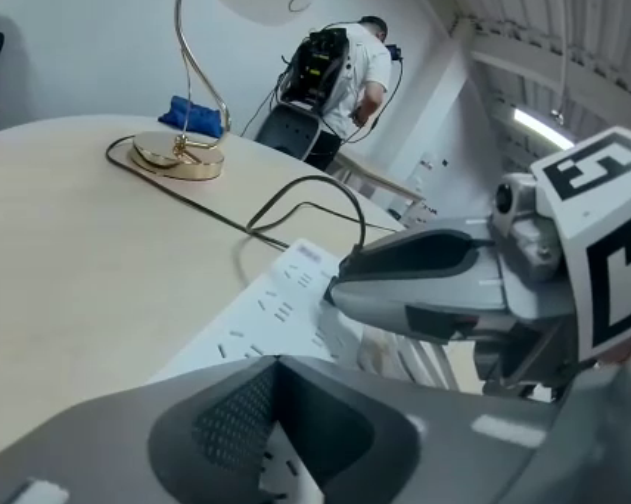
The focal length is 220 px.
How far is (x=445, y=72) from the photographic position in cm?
195.1

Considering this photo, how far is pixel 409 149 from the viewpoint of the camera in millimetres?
2440

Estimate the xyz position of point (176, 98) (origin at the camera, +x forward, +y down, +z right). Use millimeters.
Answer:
(410, -380, -326)

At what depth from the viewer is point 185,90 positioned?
3.556 ft

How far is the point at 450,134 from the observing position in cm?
300.8

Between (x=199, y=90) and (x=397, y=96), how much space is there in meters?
2.06

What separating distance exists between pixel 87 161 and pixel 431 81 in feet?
9.94

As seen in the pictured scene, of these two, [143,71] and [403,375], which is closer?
[403,375]

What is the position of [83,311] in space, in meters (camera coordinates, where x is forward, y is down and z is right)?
(0.089, 0.037, -0.138)

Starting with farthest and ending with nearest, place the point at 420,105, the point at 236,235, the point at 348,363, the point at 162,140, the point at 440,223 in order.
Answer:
the point at 420,105 → the point at 162,140 → the point at 236,235 → the point at 440,223 → the point at 348,363

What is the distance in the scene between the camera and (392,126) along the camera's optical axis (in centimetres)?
238.1

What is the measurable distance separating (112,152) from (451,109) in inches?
152.80

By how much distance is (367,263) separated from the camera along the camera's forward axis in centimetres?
16.3

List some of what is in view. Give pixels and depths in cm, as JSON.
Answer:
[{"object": "strip", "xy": [266, 307], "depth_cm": 13.5}]

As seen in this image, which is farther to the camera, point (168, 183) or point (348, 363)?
point (168, 183)

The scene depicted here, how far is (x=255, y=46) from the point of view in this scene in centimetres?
112.8

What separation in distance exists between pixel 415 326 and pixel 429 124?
301.2 centimetres

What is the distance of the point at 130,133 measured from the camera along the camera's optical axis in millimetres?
300
